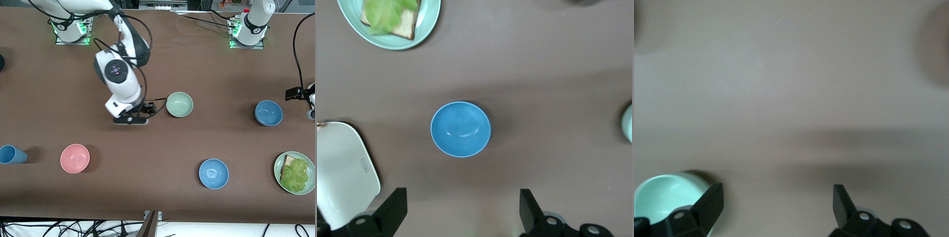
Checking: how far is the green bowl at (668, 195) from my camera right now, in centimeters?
roughly 33.5 cm

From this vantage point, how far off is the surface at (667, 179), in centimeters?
roughly 32.3 cm

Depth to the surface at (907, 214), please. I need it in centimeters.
roughly 32.1 cm

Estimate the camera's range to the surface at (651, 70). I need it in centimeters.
roughly 33.7 cm

